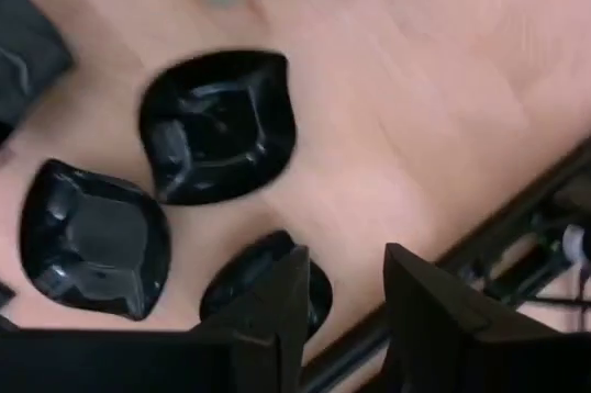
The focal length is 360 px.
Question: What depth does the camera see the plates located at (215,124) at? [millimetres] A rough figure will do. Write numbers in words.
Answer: One hundred eighty-nine millimetres

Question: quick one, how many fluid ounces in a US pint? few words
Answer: 16 fluid ounces

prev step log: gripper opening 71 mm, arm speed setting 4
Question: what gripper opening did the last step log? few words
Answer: 71 mm

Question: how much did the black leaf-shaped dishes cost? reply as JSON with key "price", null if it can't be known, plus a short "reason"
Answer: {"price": null, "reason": "cost can't be told from a photo"}

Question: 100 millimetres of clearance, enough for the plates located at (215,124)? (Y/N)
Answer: Y

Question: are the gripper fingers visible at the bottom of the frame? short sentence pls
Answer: Yes, the gripper fingers are visible at the bottom.

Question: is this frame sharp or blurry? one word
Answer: Blurry

